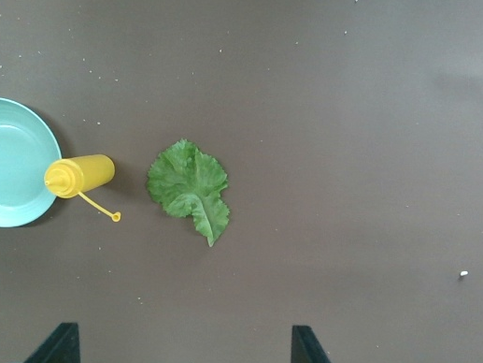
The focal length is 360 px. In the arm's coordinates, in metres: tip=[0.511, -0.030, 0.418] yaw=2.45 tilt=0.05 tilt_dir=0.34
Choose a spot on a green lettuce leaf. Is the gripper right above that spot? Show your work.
Green lettuce leaf: at (186, 177)
Spot straight below the gripper: (209, 198)
Error right in the image: about -0.037 m
Error up in the image: about 0.035 m
Image right, in the arm's axes = (cos(yaw), sin(yaw)) = (cos(2.45), sin(2.45)) = (-0.770, 0.638)
Image up, in the arm's axes = (-sin(yaw), cos(yaw)) = (-0.638, -0.770)
Move = error right * image right + error up * image up = -0.037 * (-0.770, 0.638) + 0.035 * (-0.638, -0.770) = (0.006, -0.051) m
Target = tip + move = (0.511, -0.030) + (0.006, -0.051) = (0.517, -0.081) m
Distance to move = sqrt(0.006^2 + (-0.051)^2) = 0.051 m
Lined up (within 0.02 m)? 0.051 >= 0.02, so no
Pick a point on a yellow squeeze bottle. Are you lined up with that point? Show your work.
Yellow squeeze bottle: at (70, 177)
Spot straight below the gripper: (209, 198)
Error right in the image: about -0.161 m
Error up in the image: about 0.049 m
Image right, in the arm's axes = (cos(yaw), sin(yaw)) = (cos(2.45), sin(2.45)) = (-0.770, 0.638)
Image up, in the arm's axes = (-sin(yaw), cos(yaw)) = (-0.638, -0.770)
Move = error right * image right + error up * image up = -0.161 * (-0.770, 0.638) + 0.049 * (-0.638, -0.770) = (0.093, -0.140) m
Target = tip + move = (0.511, -0.030) + (0.093, -0.140) = (0.604, -0.170) m
Distance to move = sqrt(0.093^2 + (-0.140)^2) = 0.168 m
Lined up (within 0.02 m)? 0.168 >= 0.02, so no
